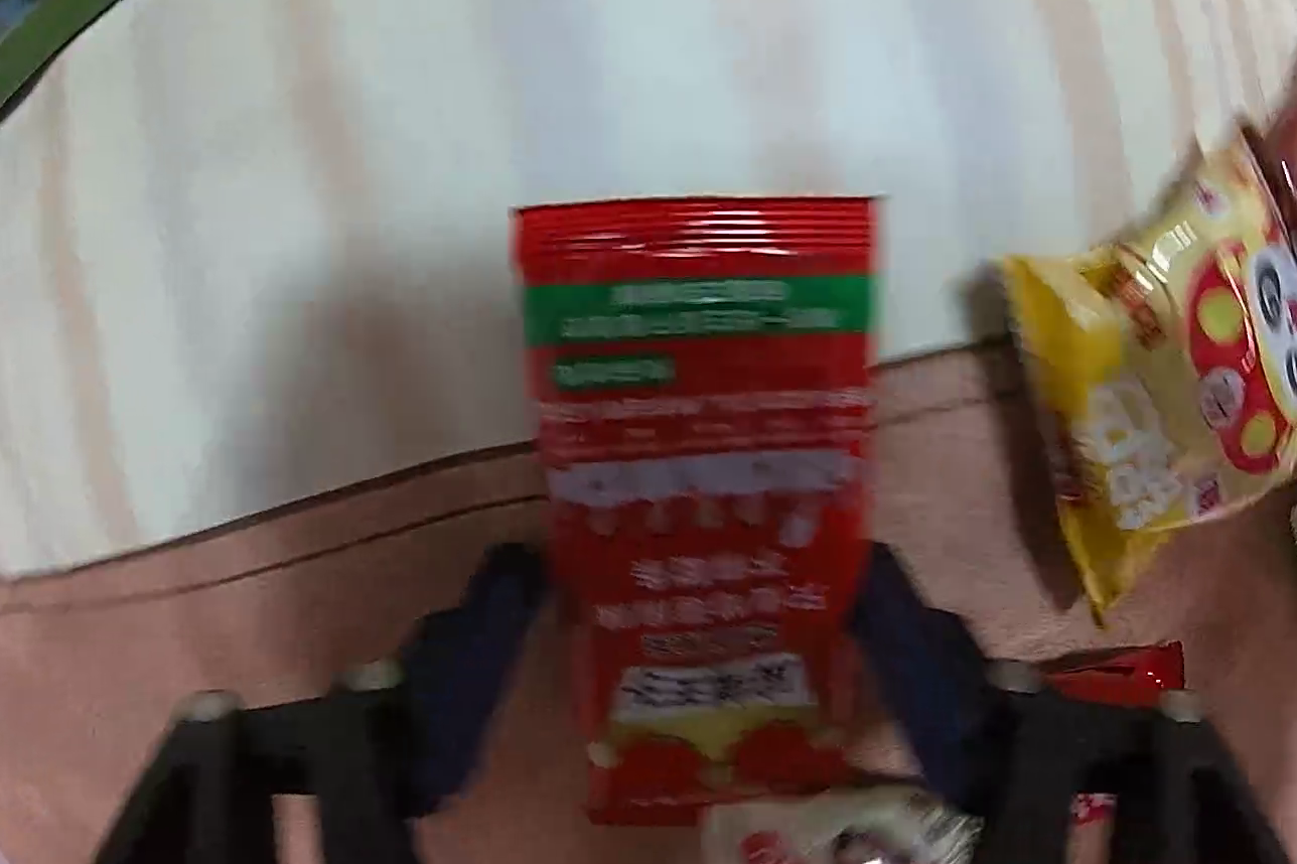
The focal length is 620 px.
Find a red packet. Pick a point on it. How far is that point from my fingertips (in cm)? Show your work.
Where the fingertips would meet: pixel (688, 551), depth ~ 13.1 cm
Red packet: pixel (698, 338), depth ~ 8.0 cm
Forward = object depth - fingertip depth = 8.0 - 13.1 = -5.1 cm
Right of the fingertips ~ 0.1 cm
Down from the fingertips ~ -4.1 cm
Distance = sqrt(forward**2 + right**2 + down**2) = sqrt((-5.1)**2 + 0.1**2 + (-4.1)**2) = 6.5 cm
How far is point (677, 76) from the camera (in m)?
0.10
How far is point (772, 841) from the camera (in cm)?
10.7
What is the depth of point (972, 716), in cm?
6.6
